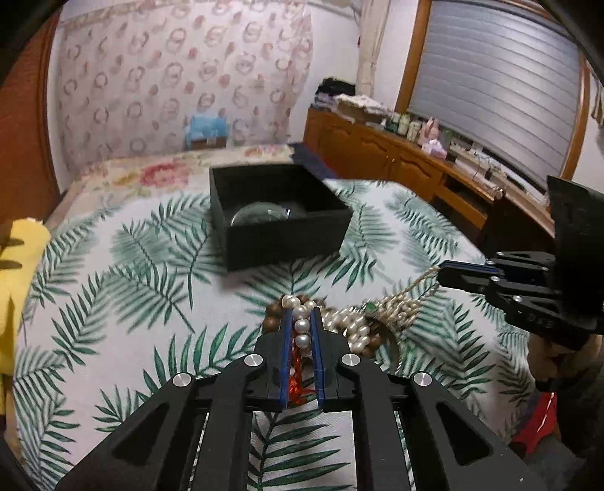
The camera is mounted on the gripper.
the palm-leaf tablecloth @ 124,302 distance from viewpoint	16.1 cm
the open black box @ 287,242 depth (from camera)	21.6 cm
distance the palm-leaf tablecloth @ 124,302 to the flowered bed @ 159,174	102.7 cm
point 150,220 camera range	24.6 cm
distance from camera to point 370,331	17.7 cm
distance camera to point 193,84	134.8 cm
